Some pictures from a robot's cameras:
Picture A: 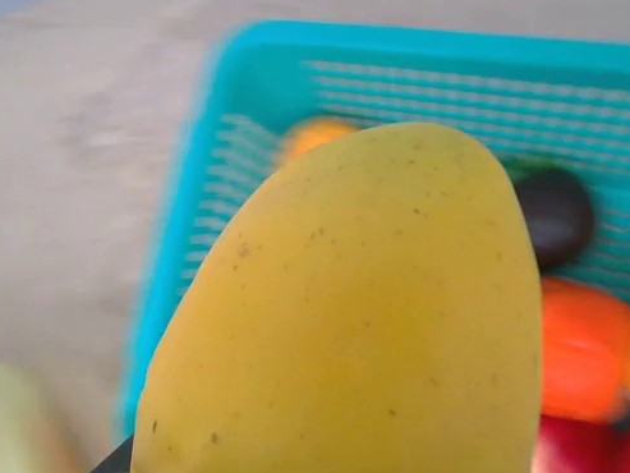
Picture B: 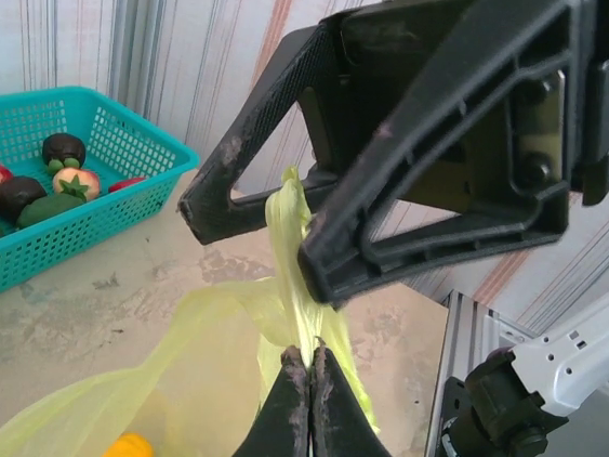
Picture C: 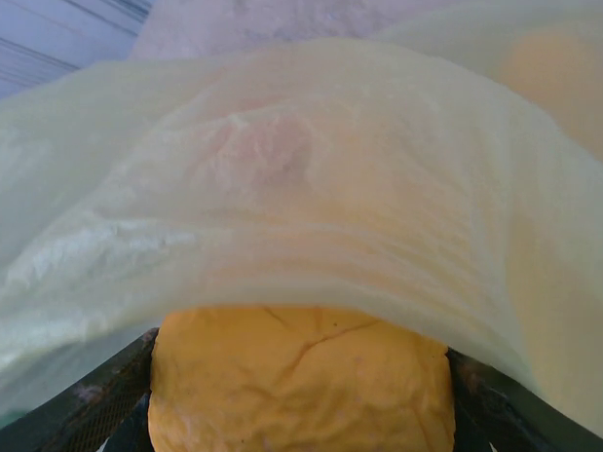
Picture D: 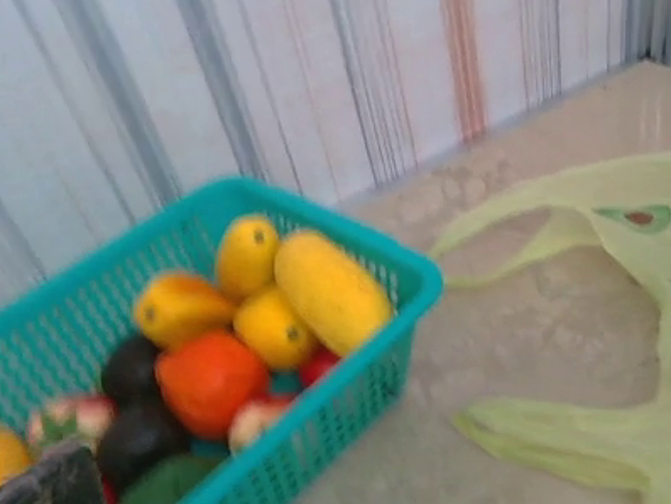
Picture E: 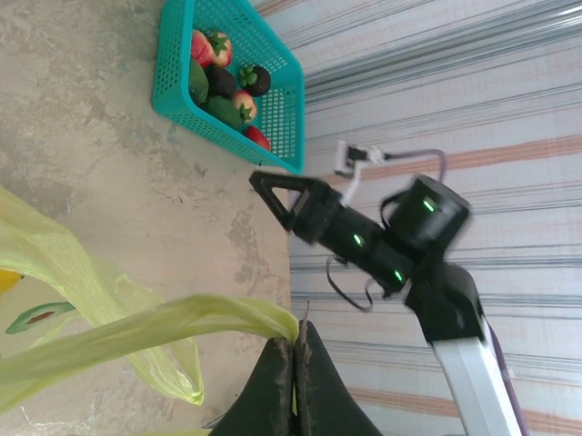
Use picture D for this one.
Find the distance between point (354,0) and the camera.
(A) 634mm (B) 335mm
(A) 634mm
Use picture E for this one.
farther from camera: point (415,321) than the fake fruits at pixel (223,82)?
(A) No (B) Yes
(B) Yes
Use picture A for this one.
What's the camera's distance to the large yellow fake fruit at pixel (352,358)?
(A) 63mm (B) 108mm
(A) 63mm
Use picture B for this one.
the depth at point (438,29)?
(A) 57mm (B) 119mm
(B) 119mm
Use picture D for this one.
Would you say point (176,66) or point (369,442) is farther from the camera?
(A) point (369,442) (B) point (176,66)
(B) point (176,66)
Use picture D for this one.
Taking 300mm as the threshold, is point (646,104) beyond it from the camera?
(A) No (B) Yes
(B) Yes
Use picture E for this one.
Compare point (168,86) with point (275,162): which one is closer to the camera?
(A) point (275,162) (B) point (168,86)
(B) point (168,86)
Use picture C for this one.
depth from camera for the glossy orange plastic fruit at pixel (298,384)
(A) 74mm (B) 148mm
(A) 74mm
